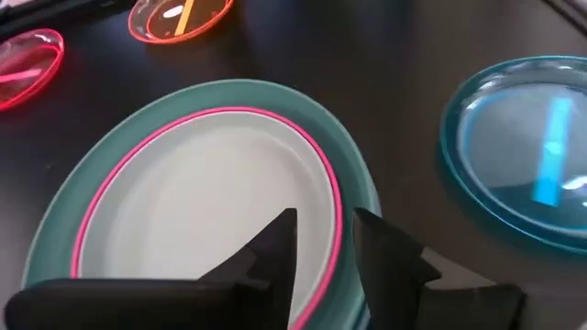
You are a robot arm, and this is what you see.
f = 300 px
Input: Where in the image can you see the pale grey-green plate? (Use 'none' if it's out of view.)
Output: (x=347, y=165)
